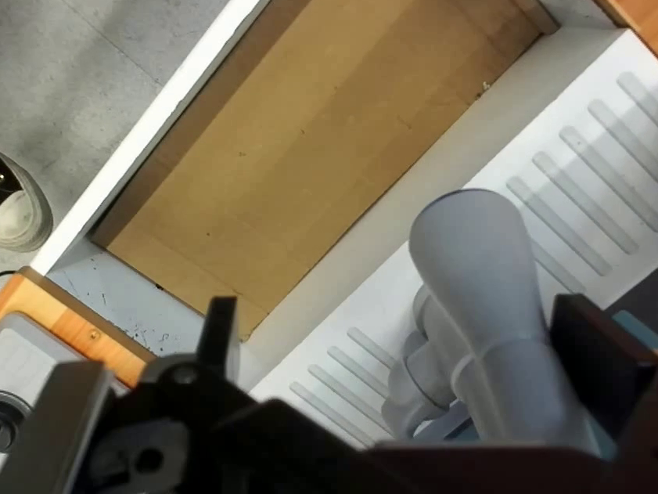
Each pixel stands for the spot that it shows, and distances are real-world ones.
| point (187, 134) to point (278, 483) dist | 348 millimetres |
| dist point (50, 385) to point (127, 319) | 294 millimetres |
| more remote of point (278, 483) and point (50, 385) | point (50, 385) |
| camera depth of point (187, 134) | 397 millimetres |
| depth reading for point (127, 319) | 384 millimetres |
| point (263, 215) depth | 426 millimetres |
